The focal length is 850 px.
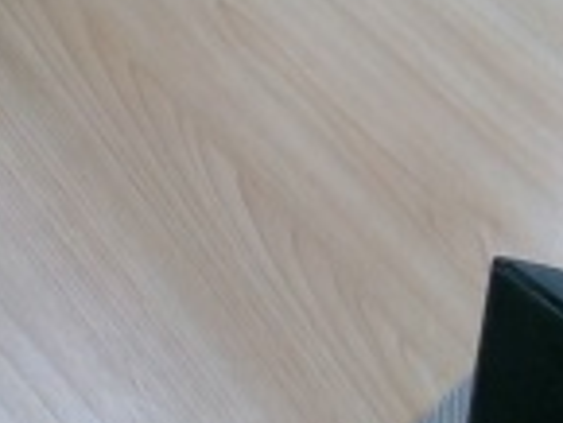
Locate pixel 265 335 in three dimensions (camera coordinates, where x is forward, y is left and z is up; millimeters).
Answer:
(287, 6, -42)

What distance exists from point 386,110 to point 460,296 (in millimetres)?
85

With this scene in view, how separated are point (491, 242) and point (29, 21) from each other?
19.8 centimetres

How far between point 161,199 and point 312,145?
6.8cm

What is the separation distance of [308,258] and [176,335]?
5.9 cm

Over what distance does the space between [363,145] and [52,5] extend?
0.449 ft

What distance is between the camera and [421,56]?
15.15 inches

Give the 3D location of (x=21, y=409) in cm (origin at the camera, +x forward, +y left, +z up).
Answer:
(24.6, 7.9, -6.1)

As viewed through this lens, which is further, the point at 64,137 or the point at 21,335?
the point at 64,137

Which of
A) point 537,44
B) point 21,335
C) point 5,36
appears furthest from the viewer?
point 537,44

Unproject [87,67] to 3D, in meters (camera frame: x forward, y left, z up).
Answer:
(0.326, 0.076, 0.056)

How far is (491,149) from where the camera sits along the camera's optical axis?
1.200 ft

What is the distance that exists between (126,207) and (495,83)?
0.178 m

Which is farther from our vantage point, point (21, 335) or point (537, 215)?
point (537, 215)

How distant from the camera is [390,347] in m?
0.299

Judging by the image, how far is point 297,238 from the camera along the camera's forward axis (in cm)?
31.2

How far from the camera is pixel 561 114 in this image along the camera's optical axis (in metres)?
0.390

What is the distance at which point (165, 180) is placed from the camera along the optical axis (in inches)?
12.13

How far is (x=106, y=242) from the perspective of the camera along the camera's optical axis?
0.287 m

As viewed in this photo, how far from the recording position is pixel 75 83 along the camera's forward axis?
320 millimetres

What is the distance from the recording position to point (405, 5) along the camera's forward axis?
0.400 m

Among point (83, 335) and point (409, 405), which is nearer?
point (83, 335)

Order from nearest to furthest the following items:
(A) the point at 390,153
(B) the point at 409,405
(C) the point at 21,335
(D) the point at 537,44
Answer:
(C) the point at 21,335 → (B) the point at 409,405 → (A) the point at 390,153 → (D) the point at 537,44
